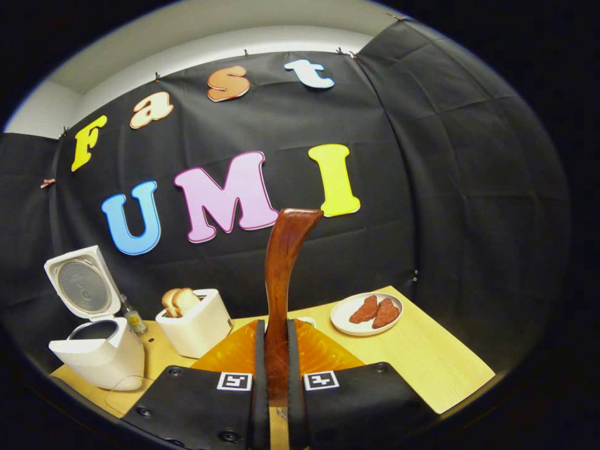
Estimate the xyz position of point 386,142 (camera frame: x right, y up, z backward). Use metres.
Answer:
(0.396, 0.410, -0.762)

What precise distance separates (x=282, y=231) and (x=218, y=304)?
1.710 ft

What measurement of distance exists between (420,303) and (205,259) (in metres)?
1.021

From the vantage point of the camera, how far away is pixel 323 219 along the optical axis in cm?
72.5

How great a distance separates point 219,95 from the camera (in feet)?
2.126

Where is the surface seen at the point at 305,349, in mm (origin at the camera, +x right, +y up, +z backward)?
(5, -77, -90)

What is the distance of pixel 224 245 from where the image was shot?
0.686 metres

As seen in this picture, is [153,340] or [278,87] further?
[278,87]

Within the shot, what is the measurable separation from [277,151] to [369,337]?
0.733 metres

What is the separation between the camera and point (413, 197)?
791 mm

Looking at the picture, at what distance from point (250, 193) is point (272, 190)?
0.079m

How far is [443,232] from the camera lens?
2.171 feet

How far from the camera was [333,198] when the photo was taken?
0.734 metres

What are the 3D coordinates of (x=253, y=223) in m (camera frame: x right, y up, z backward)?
(-0.165, 0.006, -0.696)

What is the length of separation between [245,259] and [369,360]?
1.826 feet

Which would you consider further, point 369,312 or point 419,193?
point 419,193

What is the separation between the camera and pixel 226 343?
0.092 meters

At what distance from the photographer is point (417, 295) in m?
0.824

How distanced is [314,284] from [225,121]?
80.8cm

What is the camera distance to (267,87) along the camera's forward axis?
2.215 feet
